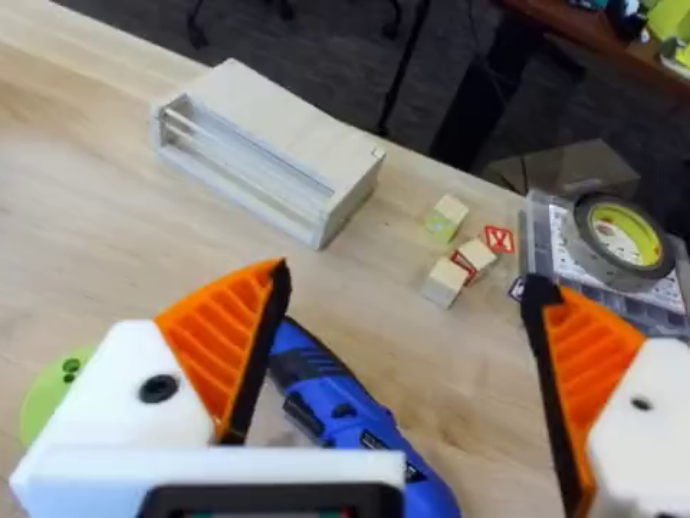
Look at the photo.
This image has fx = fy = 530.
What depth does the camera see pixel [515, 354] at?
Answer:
Approx. 46.5 cm.
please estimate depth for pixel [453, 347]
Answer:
Approx. 45.5 cm.
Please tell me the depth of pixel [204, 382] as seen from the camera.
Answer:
Approx. 13.8 cm.
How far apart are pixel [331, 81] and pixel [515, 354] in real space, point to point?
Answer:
Approx. 184.3 cm.
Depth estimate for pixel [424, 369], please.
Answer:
Approx. 43.7 cm.
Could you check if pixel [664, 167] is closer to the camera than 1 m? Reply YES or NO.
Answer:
NO.
